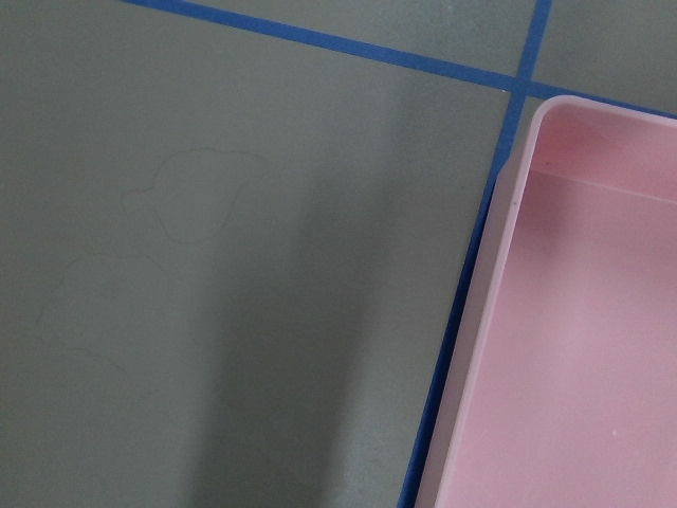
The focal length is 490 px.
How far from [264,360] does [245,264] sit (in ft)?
0.223

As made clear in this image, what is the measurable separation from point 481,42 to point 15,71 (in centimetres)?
33.7

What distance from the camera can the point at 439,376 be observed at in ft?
1.077

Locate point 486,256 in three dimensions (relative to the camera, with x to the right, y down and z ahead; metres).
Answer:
(0.082, 0.002, 0.273)

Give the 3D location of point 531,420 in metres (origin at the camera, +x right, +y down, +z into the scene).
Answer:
(0.125, 0.110, 0.319)

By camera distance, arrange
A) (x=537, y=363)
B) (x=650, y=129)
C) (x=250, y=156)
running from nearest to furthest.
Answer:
(x=650, y=129)
(x=537, y=363)
(x=250, y=156)

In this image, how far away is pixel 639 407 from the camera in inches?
12.34

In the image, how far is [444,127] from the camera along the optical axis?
1.087 ft

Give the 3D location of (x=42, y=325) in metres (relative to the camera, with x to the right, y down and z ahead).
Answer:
(-0.214, 0.053, 0.353)

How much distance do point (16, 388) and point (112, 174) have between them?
0.171 metres

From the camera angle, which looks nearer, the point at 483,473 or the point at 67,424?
the point at 483,473

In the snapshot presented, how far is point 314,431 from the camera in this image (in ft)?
1.096

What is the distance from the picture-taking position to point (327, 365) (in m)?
0.334

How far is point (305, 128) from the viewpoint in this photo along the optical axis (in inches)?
13.37

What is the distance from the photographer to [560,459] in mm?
317

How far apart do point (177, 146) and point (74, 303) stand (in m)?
0.135

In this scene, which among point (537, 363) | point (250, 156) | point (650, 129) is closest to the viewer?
point (650, 129)

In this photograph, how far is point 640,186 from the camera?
0.304 m

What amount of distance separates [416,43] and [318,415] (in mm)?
263

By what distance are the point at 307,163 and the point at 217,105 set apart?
0.077 meters

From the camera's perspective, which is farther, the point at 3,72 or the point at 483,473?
the point at 3,72

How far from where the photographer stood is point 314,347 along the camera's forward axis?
1.101 feet

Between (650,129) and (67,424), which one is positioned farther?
(67,424)
